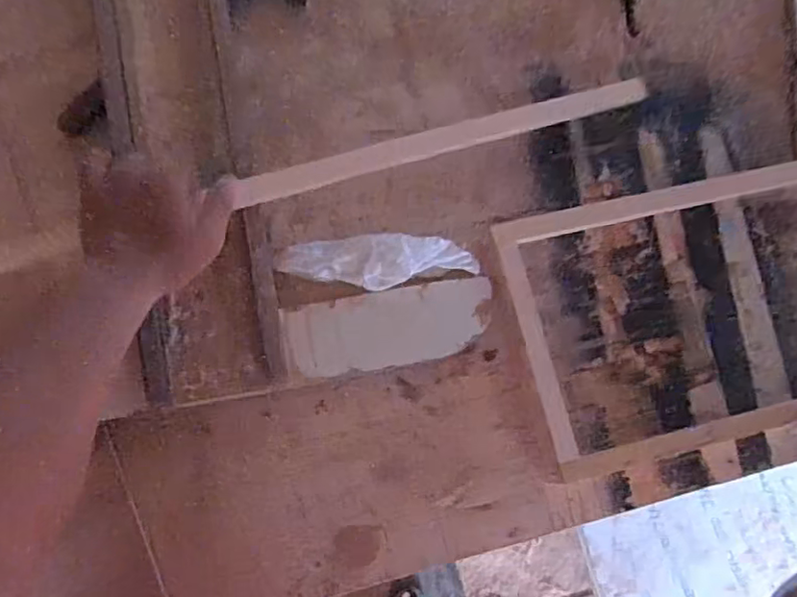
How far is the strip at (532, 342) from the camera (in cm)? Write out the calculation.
Endpoints: (515, 219), (572, 464)
True size ≈ 23.5 cm
Apparent size = √((572 − 515)² + (464 − 219)²) = 252 px
Focal length ≈ 600 px
Distance from the camera = focal length × true size / apparent size = 600 × 23.5 / 252 = 56.0 cm
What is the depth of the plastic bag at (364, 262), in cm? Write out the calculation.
Endpoints: (285, 273), (470, 251)
True size ≈ 17.1 cm
Apparent size = √((470 − 285)² + (273 − 251)²) = 186 px
Distance from the camera = focal length × true size / apparent size = 600 × 17.1 / 186 = 55.2 cm
